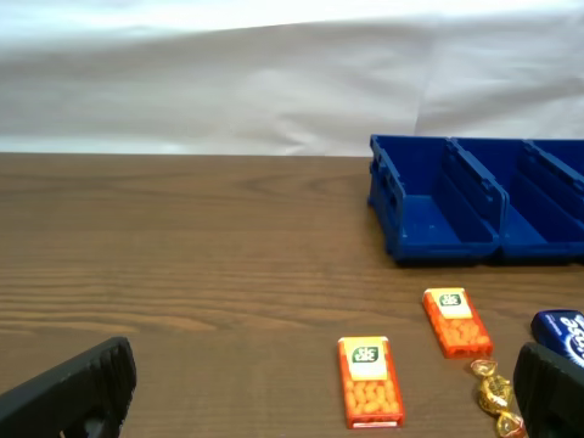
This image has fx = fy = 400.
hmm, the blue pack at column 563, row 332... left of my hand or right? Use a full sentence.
Relative to the gripper, the blue pack at column 563, row 332 is on the right.
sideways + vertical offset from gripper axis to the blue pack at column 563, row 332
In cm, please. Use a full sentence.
To line the gripper up with the blue pack at column 563, row 332 in its own frame, it should move 17.7 cm right and 13.4 cm down.
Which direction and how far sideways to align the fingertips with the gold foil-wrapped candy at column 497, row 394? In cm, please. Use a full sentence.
The lateral offset of the gold foil-wrapped candy at column 497, row 394 from the gripper fingertips is 11.6 cm right.
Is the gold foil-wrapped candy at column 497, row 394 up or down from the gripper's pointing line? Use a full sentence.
For pointing at the gold foil-wrapped candy at column 497, row 394, the required vertical shift in the tool frame is down.
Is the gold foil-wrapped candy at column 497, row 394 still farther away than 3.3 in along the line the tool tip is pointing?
Yes
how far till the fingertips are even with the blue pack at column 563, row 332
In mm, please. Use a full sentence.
The approach depth from the fingertips to the blue pack at column 563, row 332 is about 168 mm.
